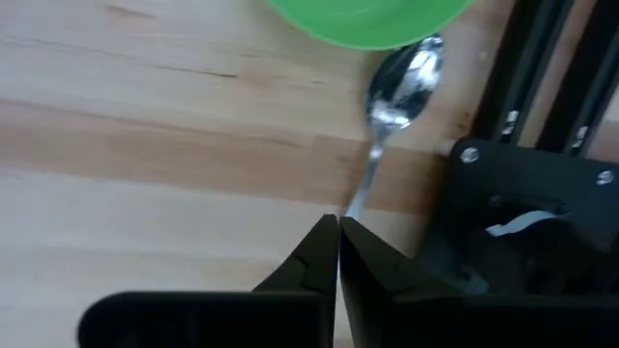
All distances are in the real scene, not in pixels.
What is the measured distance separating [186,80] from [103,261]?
120 mm

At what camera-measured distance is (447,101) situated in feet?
0.639

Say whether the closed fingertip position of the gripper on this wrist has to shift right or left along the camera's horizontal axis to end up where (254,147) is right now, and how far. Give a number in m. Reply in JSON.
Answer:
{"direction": "left", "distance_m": 0.042}

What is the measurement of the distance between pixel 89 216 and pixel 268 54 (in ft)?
0.444

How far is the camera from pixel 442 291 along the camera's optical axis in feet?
0.191

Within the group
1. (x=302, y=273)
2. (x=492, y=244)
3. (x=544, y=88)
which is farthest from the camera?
(x=544, y=88)

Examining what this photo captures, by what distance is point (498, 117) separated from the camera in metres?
0.187

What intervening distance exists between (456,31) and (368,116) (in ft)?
0.235

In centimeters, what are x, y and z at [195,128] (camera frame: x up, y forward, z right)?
(2.6, 17.2, -6.2)

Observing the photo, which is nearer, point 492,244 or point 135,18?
point 135,18

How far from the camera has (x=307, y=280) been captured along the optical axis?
0.062 metres

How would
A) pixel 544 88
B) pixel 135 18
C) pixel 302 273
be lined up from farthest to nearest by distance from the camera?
pixel 544 88 > pixel 135 18 > pixel 302 273

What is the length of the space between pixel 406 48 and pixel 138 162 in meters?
0.158

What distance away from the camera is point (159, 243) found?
0.623 ft

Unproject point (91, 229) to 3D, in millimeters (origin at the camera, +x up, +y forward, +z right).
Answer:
(-31, 180, -126)

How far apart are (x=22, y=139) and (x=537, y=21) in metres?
0.280

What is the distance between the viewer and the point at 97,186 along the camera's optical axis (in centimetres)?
17.2

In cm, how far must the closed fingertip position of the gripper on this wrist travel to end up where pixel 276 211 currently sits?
9.4

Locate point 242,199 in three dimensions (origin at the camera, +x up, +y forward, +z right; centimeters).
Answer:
(-1.5, 19.1, -4.1)

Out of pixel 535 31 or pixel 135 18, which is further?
pixel 535 31

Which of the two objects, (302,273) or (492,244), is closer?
(302,273)

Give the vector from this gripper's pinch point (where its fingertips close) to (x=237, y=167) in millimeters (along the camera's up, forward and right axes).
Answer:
(23, 75, -53)

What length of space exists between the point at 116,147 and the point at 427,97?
17.5 cm

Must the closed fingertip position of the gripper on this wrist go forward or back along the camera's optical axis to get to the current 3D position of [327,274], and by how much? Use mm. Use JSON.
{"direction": "back", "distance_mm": 44}

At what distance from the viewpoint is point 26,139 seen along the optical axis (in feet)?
0.519

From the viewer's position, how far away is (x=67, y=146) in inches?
6.41

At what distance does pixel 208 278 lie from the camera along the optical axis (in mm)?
204
